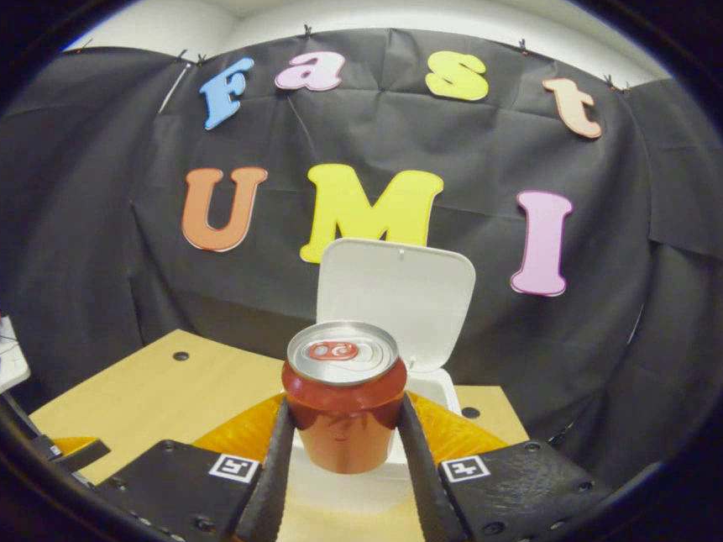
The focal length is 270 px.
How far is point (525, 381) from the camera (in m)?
0.655
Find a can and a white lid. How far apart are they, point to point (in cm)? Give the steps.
Can: at (344, 368), depth ≈ 10.7 cm
White lid: at (396, 286), depth ≈ 33.0 cm
Difference across the image ≈ 6.6 cm
Depth difference = 33.0 − 10.7 = 22.3 cm
Straight-line distance = √(difference across the image² + depth difference²) = √(6.6² + 22.3²) = 23.3 cm
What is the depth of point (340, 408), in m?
0.097
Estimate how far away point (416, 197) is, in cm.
63.2
